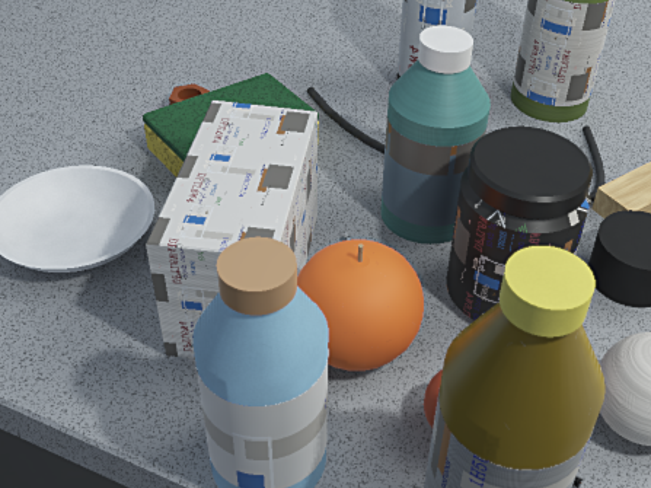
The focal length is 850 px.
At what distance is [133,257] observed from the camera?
0.521 meters

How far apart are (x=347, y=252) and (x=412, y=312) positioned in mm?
45

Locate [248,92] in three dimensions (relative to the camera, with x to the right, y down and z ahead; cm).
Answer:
(-5.3, -10.6, 60.4)

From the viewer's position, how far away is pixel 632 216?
0.505 metres

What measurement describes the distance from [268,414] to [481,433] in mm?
96

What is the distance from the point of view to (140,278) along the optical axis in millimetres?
508

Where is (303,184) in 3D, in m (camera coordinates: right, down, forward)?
(-0.012, -0.033, 0.470)

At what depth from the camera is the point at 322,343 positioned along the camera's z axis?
34.9 cm

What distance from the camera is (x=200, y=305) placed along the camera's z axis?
0.433m

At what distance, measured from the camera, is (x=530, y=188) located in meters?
0.415

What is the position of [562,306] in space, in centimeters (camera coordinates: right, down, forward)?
(7.5, 2.0, 26.3)

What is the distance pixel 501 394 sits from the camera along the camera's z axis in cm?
28.4

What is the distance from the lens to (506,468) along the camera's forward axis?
0.297 meters

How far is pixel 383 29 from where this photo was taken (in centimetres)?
73.3
